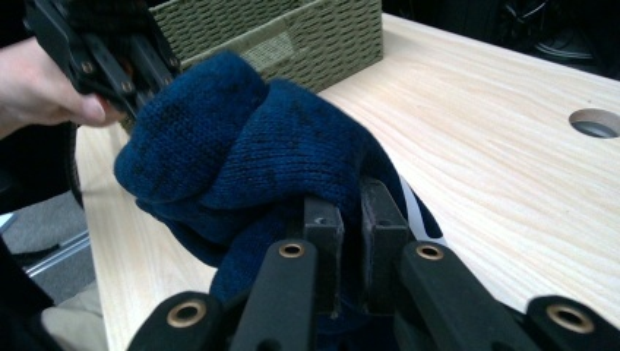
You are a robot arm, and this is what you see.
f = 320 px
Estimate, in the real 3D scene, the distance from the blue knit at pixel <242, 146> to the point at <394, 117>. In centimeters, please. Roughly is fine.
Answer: 34
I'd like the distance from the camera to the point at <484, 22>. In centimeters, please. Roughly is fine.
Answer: 131
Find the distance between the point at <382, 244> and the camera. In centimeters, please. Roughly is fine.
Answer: 8
